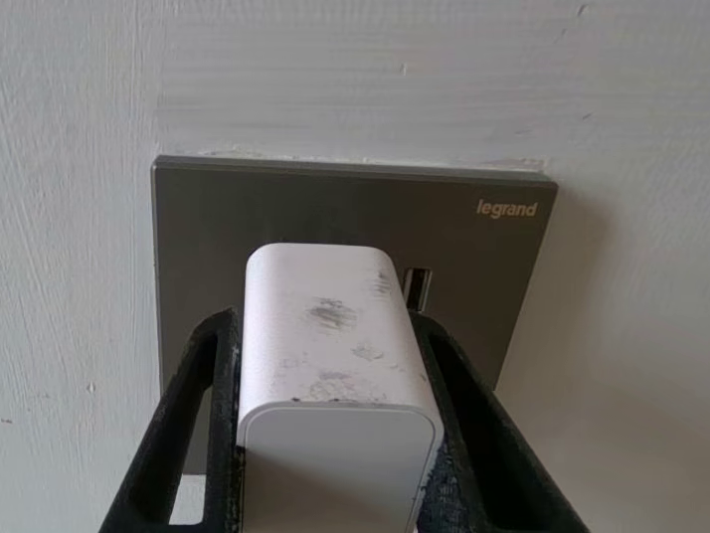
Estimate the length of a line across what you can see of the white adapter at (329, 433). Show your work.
Actual size ~ 3.0 cm
Edges: (238, 433), (443, 433)
Size in the image = 443 - 238 = 205 px
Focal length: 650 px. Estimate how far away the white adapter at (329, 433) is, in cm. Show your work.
Depth = focal length * actual size / size in the image = 650 * 3.0 / 205 = 9.5 cm
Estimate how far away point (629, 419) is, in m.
0.18
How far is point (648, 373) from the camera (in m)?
0.17
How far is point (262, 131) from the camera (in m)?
0.13
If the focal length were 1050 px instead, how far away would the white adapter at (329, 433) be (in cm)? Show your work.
Depth = focal length * actual size / size in the image = 1050 * 3.0 / 205 = 15.4 cm
